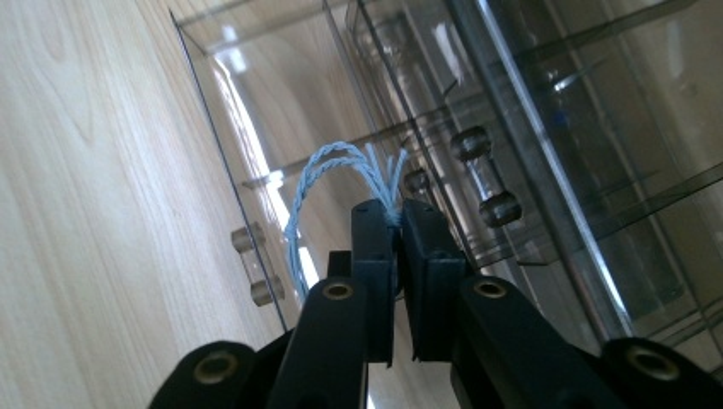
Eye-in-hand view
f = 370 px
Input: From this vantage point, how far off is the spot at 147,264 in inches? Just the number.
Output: 7.6
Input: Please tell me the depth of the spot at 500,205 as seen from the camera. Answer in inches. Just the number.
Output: 5.0
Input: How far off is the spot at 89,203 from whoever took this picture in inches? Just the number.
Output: 7.6
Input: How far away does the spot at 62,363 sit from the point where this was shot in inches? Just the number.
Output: 7.2
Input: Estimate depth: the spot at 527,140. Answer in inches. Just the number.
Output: 4.5
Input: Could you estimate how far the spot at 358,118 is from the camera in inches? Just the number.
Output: 8.6
